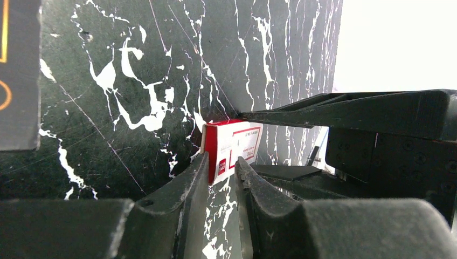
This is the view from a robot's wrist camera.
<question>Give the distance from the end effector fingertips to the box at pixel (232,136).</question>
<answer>1.9 centimeters</answer>
